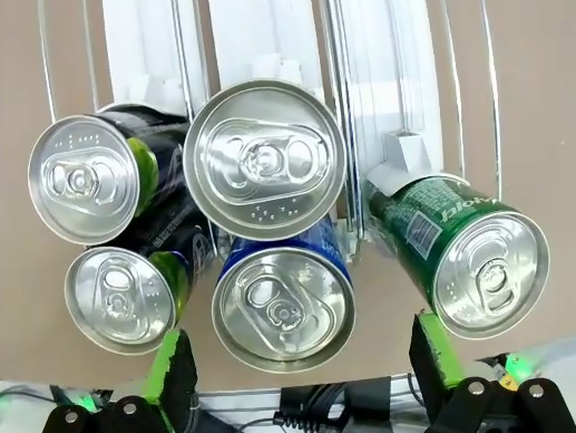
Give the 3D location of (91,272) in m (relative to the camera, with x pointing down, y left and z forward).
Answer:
(0.024, 0.083, 0.155)

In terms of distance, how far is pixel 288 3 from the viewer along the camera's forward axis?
23.2 cm

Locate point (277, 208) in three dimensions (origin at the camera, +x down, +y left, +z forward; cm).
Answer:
(-0.3, 0.3, 12.8)

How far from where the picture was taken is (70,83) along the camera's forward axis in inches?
9.81

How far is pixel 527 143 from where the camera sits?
0.26 meters

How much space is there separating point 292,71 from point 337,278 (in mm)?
153

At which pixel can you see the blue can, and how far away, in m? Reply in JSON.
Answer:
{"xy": [281, 306], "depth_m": 0.138}

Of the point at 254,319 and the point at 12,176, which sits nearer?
the point at 254,319

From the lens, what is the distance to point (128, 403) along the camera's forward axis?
0.314 feet

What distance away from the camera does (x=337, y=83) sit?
9.72 inches

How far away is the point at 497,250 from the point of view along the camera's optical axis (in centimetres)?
13.0

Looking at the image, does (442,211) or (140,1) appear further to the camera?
(140,1)

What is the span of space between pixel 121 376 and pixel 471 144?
0.34 metres

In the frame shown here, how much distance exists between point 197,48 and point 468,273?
20.6 cm

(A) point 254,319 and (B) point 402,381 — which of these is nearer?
(A) point 254,319

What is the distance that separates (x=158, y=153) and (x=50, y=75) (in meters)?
0.16

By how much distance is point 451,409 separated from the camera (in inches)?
3.47

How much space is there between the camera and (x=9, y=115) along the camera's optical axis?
254 millimetres
